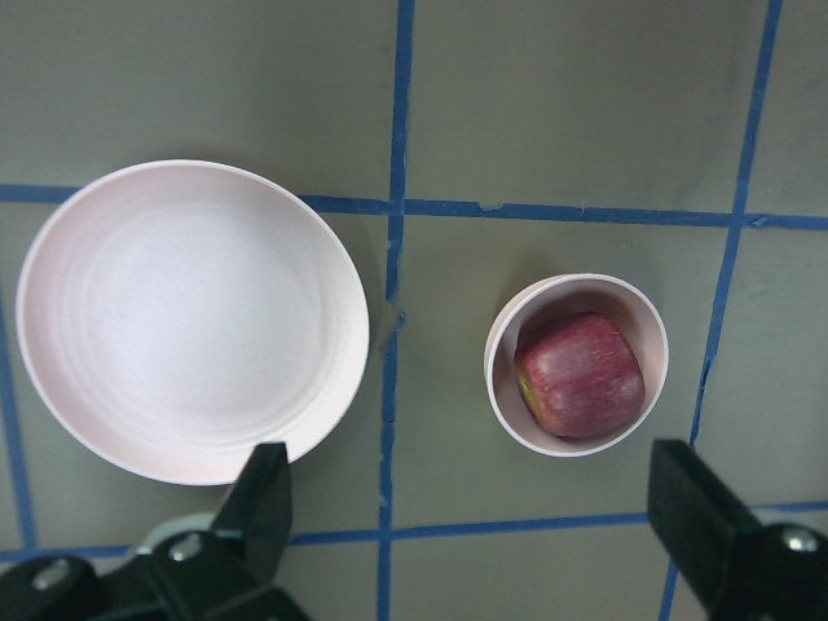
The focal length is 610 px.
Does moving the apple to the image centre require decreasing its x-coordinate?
Yes
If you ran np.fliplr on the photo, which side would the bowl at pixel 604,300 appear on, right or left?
Left
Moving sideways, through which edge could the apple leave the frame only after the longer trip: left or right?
Left
